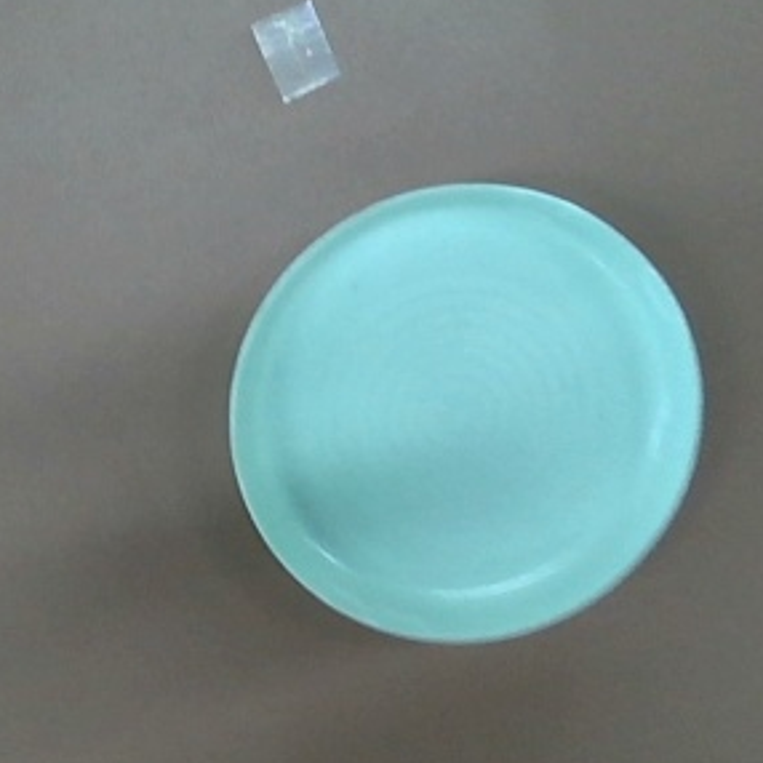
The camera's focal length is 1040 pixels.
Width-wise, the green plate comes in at 188 millimeters.
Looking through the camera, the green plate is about 417 millimeters away.
